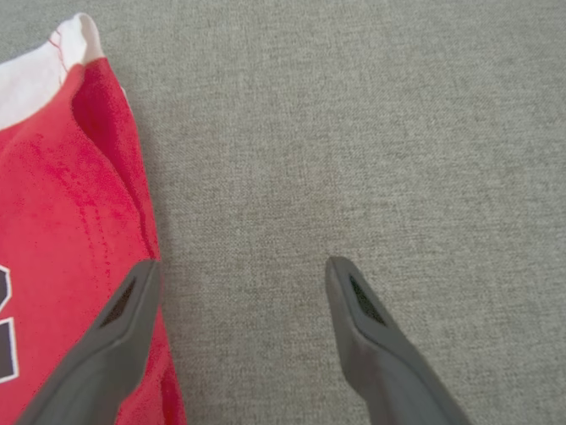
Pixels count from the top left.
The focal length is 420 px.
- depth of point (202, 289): 13 centimetres
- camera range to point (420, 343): 12 centimetres
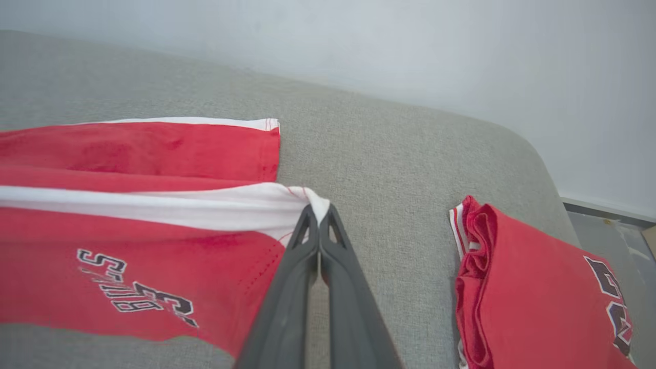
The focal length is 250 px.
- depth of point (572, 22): 38 centimetres
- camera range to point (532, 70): 45 centimetres
